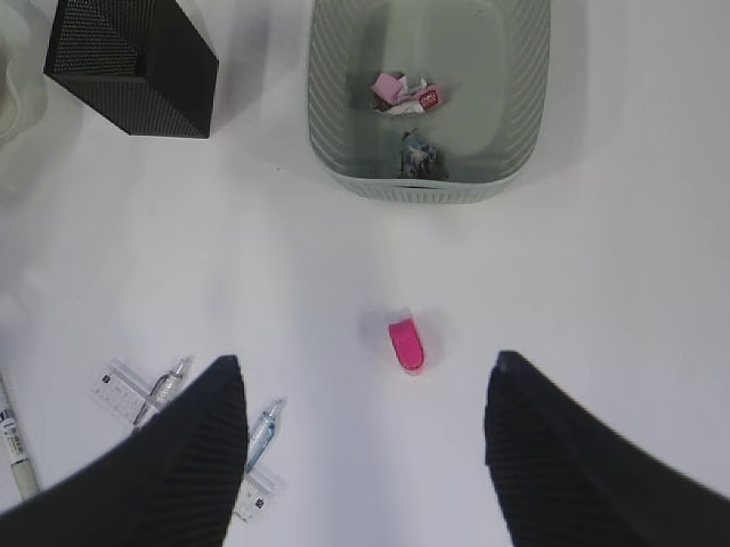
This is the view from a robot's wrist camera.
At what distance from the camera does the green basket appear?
~42.7 cm
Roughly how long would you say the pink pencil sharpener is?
~3.9 cm
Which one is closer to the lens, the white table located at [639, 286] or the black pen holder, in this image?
the white table
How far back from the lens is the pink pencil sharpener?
~38.8 cm
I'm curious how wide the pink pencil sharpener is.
~1.9 cm
